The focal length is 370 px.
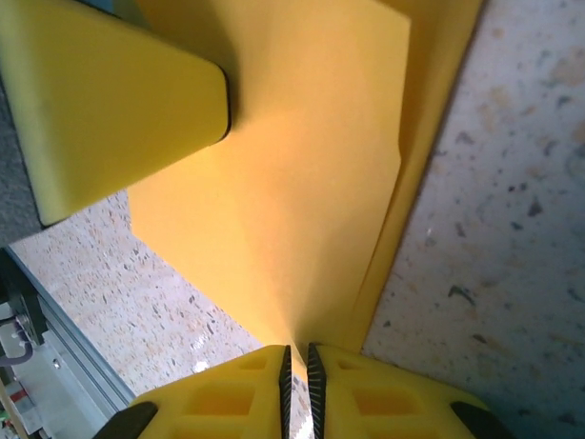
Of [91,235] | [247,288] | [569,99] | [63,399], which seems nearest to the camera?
[569,99]

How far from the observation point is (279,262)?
0.289 ft

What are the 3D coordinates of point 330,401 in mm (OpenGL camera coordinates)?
(6, -31, -64)

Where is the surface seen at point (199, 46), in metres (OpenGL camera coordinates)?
(-0.020, 0.038, -0.083)

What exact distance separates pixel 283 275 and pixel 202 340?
61 mm

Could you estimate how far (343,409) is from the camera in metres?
0.060

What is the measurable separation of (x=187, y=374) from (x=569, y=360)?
0.138 meters

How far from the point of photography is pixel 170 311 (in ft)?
0.470

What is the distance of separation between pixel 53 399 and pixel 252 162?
52.6 cm

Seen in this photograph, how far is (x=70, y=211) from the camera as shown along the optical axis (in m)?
0.062

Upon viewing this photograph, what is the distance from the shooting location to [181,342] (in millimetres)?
146

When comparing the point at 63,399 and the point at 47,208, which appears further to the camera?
the point at 63,399

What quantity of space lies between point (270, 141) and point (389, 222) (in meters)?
0.030

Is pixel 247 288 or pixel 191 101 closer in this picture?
pixel 191 101

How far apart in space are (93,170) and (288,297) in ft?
0.166

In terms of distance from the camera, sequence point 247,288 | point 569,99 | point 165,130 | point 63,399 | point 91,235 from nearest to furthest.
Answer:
point 569,99
point 165,130
point 247,288
point 91,235
point 63,399

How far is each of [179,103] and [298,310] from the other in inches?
2.08

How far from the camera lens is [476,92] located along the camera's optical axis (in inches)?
2.00

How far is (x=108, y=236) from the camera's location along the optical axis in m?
0.161

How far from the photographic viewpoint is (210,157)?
0.306 ft

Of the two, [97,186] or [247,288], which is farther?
[247,288]

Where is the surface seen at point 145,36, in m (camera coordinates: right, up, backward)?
(-0.025, 0.031, -0.063)

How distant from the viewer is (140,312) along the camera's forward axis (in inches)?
6.53
